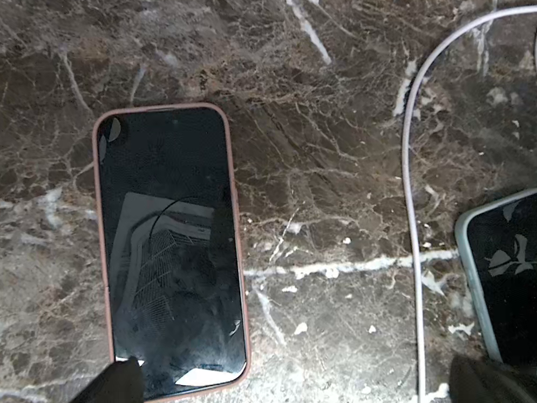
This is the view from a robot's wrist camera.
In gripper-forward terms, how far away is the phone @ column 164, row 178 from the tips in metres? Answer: About 0.117 metres.
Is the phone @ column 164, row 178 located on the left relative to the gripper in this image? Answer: yes
